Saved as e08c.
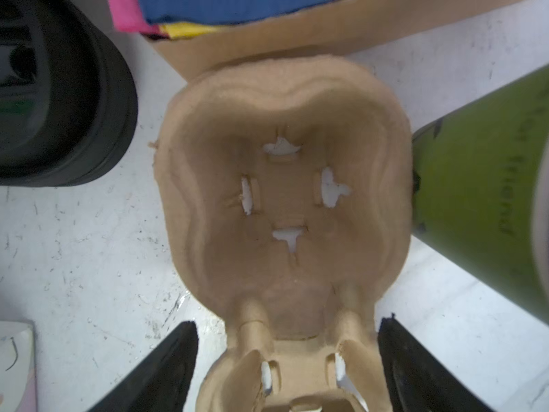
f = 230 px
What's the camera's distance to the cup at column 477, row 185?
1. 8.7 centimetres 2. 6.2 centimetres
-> 2
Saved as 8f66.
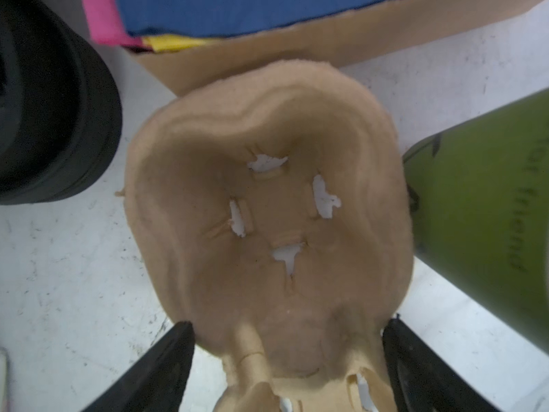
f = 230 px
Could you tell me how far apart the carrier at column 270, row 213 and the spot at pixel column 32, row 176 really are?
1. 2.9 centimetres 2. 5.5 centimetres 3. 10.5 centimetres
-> 3
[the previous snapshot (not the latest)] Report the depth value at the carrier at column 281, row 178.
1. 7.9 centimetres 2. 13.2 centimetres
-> 2
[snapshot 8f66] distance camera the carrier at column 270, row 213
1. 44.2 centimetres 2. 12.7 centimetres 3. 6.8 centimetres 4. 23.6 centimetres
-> 2
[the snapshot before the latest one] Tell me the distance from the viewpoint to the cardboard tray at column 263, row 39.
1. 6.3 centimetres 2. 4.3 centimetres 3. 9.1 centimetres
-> 3
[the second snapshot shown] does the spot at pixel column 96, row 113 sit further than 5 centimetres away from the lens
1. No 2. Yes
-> 2
